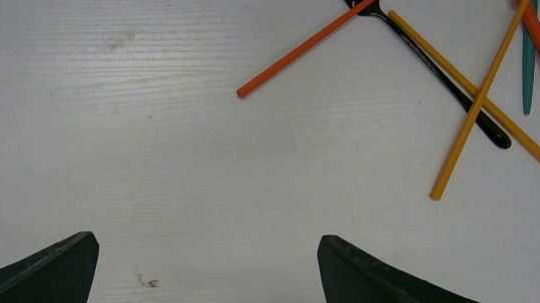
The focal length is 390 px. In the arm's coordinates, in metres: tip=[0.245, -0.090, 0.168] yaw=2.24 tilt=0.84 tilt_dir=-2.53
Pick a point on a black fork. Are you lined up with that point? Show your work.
Black fork: pixel (419, 50)
Where the gripper would land if it went straight down: (200, 210)
Offset right in the image ≈ 0.168 m
Offset up in the image ≈ 0.125 m
Image right, in the arm's axes = (cos(yaw), sin(yaw)) = (cos(2.24), sin(2.24)) = (-0.620, 0.784)
Image up, in the arm's axes = (-sin(yaw), cos(yaw)) = (-0.784, -0.620)
Move = offset right × image right + offset up × image up = 0.168 × (-0.620, 0.784) + 0.125 × (-0.784, -0.620) = (-0.202, 0.054) m
Target = tip + move = (0.245, -0.090) + (-0.202, 0.054) = (0.043, -0.036) m
Distance to move = √((-0.202)² + 0.054²) = 0.209 m
Lined up (within 0.02 m)? 0.209 ≥ 0.02, so no
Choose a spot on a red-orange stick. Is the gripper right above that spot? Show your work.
Red-orange stick: pixel (335, 26)
Where the gripper would land if it went straight down: (200, 210)
Offset right in the image ≈ 0.102 m
Offset up in the image ≈ 0.141 m
Image right, in the arm's axes = (cos(yaw), sin(yaw)) = (cos(2.24), sin(2.24)) = (-0.620, 0.784)
Image up, in the arm's axes = (-sin(yaw), cos(yaw)) = (-0.784, -0.620)
Move = offset right × image right + offset up × image up = 0.102 × (-0.620, 0.784) + 0.141 × (-0.784, -0.620) = (-0.174, -0.007) m
Target = tip + move = (0.245, -0.090) + (-0.174, -0.007) = (0.071, -0.097) m
Distance to move = √((-0.174)² + (-0.007)²) = 0.174 m
Lined up (within 0.02 m)? 0.174 ≥ 0.02, so no
